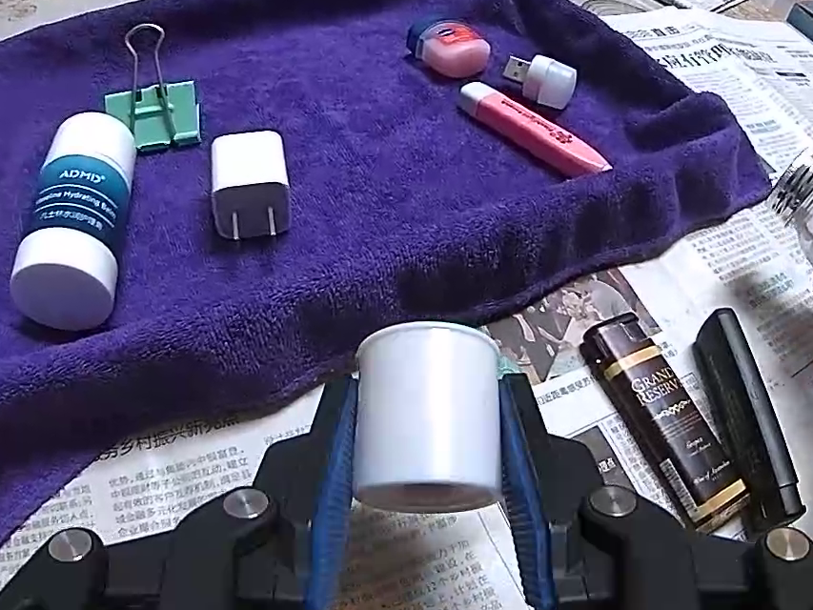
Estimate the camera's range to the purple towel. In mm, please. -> 219 mm
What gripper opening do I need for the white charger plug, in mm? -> 26 mm
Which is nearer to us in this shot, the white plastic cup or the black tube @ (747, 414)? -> the white plastic cup
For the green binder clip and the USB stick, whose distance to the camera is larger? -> the USB stick
